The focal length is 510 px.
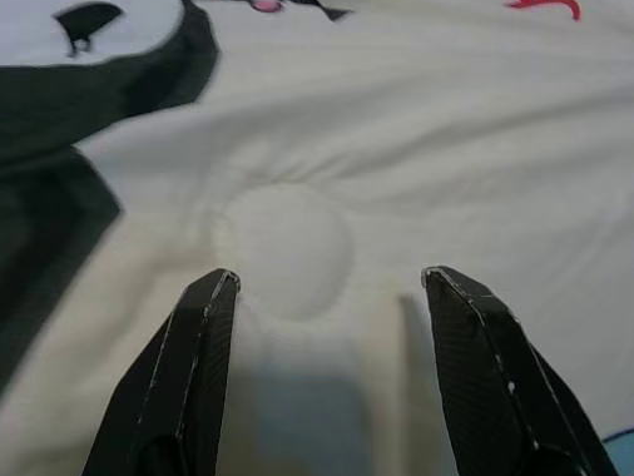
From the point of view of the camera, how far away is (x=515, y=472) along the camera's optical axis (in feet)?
0.234

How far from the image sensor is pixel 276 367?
12.3 cm

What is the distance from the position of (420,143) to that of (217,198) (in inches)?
2.56

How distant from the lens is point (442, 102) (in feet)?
0.544

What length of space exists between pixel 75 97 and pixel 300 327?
0.085 metres

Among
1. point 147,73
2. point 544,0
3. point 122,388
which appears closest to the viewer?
point 122,388

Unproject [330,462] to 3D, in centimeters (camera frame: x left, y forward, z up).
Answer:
(-0.3, 11.8, -5.2)

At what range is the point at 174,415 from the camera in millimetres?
69

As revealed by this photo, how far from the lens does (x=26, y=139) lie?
0.123 metres

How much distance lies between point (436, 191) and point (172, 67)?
0.086 meters

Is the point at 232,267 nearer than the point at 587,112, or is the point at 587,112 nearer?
the point at 232,267

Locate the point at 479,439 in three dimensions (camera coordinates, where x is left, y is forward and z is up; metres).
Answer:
(-0.026, 0.082, -0.032)

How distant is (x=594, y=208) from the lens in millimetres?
164

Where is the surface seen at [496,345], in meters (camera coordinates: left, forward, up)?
(-0.028, 0.081, -0.017)

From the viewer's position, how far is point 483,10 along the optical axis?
0.677 feet

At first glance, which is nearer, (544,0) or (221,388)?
(221,388)

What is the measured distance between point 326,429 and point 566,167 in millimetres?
115

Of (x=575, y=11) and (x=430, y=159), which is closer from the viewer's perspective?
(x=430, y=159)

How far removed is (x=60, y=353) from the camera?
0.105 metres

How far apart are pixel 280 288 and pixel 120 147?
0.054 metres

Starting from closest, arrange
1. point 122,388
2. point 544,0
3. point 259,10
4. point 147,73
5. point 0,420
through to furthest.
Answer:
point 122,388 → point 0,420 → point 147,73 → point 259,10 → point 544,0

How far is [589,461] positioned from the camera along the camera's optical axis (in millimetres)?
67
